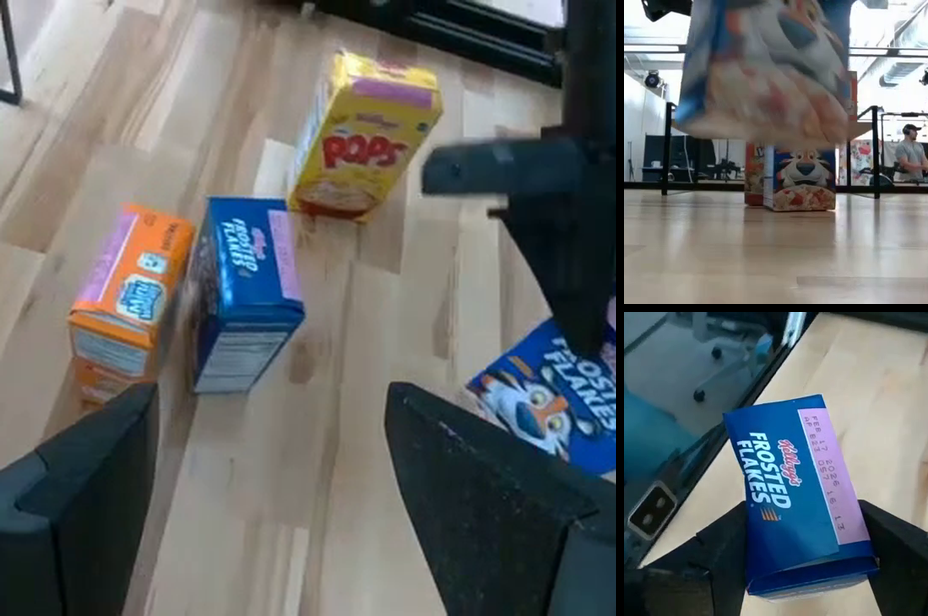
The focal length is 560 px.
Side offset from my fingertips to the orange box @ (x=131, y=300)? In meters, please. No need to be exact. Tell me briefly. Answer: Just about 0.06 m to the left.
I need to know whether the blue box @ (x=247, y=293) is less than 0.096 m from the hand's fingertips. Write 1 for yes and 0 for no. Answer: 0
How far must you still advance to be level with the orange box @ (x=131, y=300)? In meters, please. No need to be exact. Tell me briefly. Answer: 0.14 m along the approach axis.
